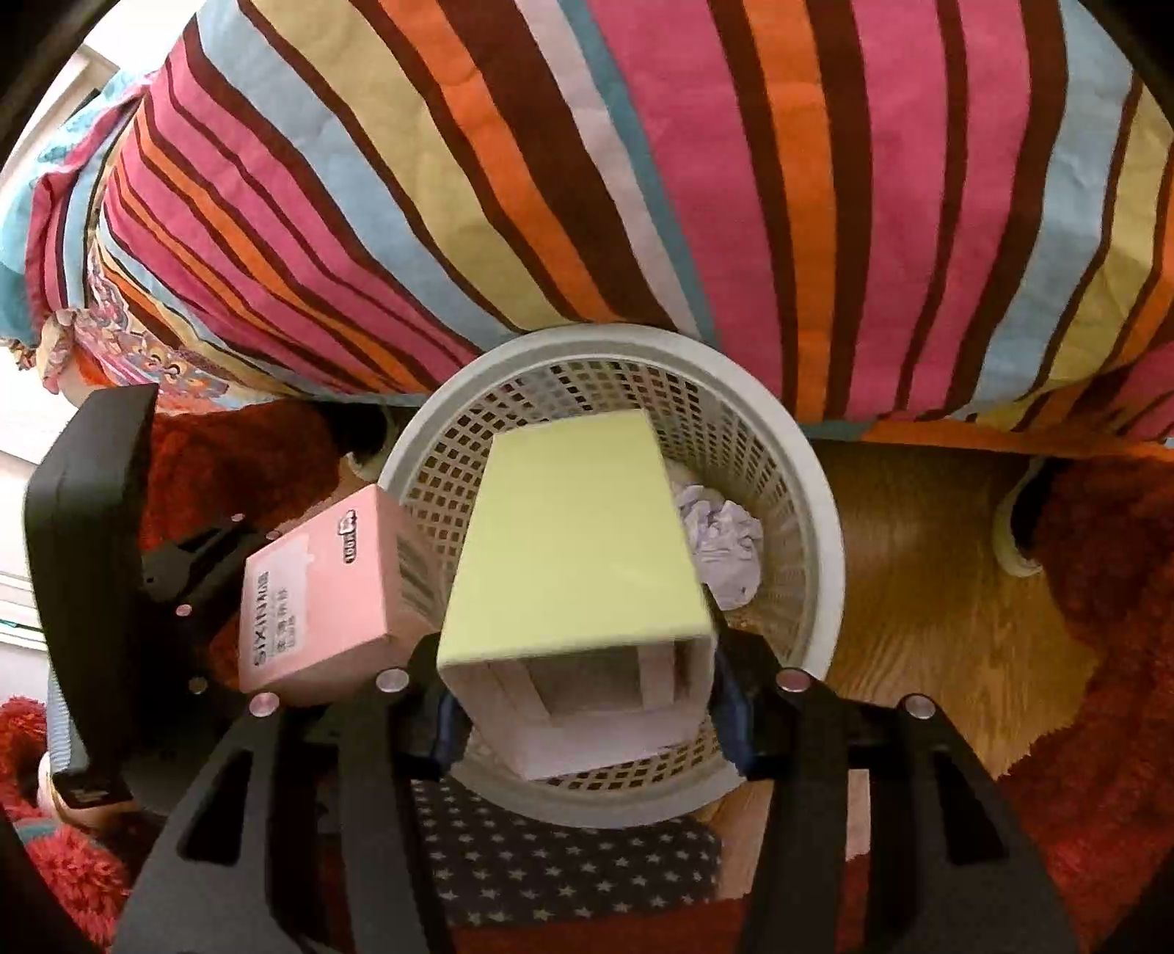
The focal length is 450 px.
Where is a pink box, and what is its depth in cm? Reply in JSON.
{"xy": [323, 588], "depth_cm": 12.2}
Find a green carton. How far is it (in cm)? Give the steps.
Position in the image: (580, 536)
Endpoints: (444, 624), (696, 567)
Apparent span = sqrt((696 - 444)^2 + (624 - 567)^2) = 258 px
Physical span ≈ 4.8 cm
Depth = focal length * physical span / apparent span = 450 * 4.8 / 258 = 8.4 cm
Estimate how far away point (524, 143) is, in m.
0.11
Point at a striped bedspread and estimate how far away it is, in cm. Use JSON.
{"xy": [661, 183], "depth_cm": 12.1}
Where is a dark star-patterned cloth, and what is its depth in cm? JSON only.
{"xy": [558, 867], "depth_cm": 17.7}
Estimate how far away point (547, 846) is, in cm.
19.6
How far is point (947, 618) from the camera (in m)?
0.30
